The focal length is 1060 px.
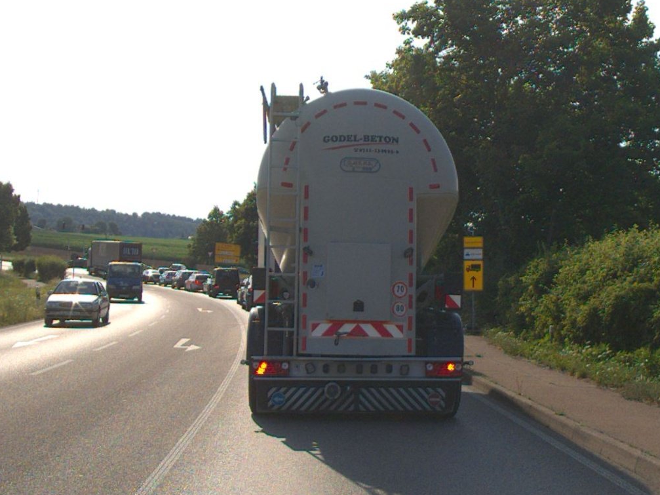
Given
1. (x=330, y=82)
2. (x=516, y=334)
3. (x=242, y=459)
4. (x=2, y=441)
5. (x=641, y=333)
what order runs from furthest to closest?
(x=516, y=334) → (x=641, y=333) → (x=330, y=82) → (x=2, y=441) → (x=242, y=459)

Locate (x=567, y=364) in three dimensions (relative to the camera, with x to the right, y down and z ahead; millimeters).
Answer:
(4180, 1967, 18397)

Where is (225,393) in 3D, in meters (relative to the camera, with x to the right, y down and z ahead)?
(-1.47, 1.97, 15.02)

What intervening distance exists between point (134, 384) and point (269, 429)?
502cm

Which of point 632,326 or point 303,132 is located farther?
point 632,326

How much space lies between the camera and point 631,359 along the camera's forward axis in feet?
54.5

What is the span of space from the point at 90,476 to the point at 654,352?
10370 mm

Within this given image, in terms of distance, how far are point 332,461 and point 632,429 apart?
331cm

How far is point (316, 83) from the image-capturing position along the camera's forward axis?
12.7m

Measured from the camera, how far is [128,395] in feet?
47.7

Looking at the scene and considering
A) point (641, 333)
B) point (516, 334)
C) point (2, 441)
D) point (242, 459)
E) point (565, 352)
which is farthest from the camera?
point (516, 334)

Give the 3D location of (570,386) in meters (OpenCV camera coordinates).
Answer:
(3.52, 1.93, 15.30)

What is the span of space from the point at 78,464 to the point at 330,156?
4.78m

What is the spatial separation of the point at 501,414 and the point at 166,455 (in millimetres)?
4931

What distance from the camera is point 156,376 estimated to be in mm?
17526

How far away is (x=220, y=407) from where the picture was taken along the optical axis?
13183 mm

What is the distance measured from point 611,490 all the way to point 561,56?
1077 inches

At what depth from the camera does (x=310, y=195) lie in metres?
12.3

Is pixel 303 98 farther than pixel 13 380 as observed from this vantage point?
No

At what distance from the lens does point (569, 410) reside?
40.2 ft

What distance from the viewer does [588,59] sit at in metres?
34.0

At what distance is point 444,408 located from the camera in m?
12.0

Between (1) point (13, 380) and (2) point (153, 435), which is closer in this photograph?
(2) point (153, 435)
